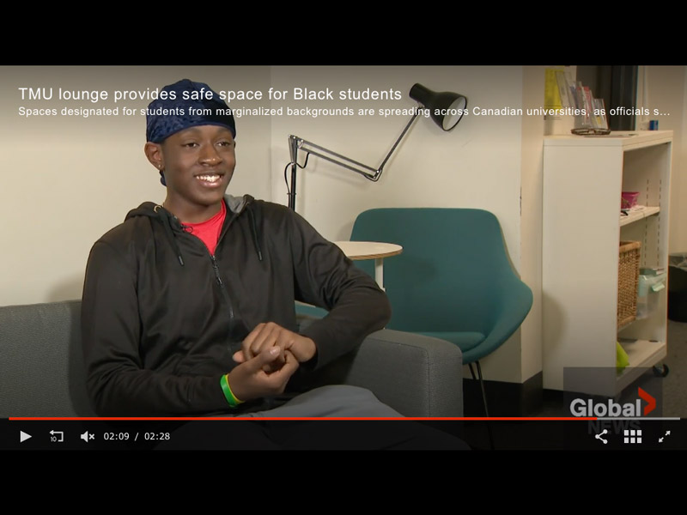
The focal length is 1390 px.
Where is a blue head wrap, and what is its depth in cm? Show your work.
Location: (185, 112)
Opposite edges: (146, 122), (224, 101)
Apparent span = sqrt((224 - 146)^2 + (122 - 101)^2) = 81 px
True span: about 19.8 cm
Depth = focal length * true span / apparent span = 1390 * 19.8 / 81 = 339.8 cm
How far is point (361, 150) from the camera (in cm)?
458.5
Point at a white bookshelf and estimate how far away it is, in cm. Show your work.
Location: (596, 251)
Opposite edges: (591, 393), (611, 133)
Apparent span = sqrt((611 - 591)^2 + (393 - 133)^2) = 261 px
True span: about 91.3 cm
Depth = focal length * true span / apparent span = 1390 * 91.3 / 261 = 486.2 cm
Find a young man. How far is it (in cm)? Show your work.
Location: (218, 287)
Opposite edges: (148, 107), (275, 414)
Apparent span = sqrt((275 - 148)^2 + (414 - 107)^2) = 332 px
True span: about 81.3 cm
Depth = focal length * true span / apparent span = 1390 * 81.3 / 332 = 340.4 cm
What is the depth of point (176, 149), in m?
3.424
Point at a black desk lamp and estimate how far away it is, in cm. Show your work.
Location: (427, 98)
Opposite edges: (284, 178), (466, 98)
Apparent span = sqrt((466 - 284)^2 + (178 - 98)^2) = 199 px
True span: about 63.9 cm
Depth = focal length * true span / apparent span = 1390 * 63.9 / 199 = 446.3 cm
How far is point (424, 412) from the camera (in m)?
3.376
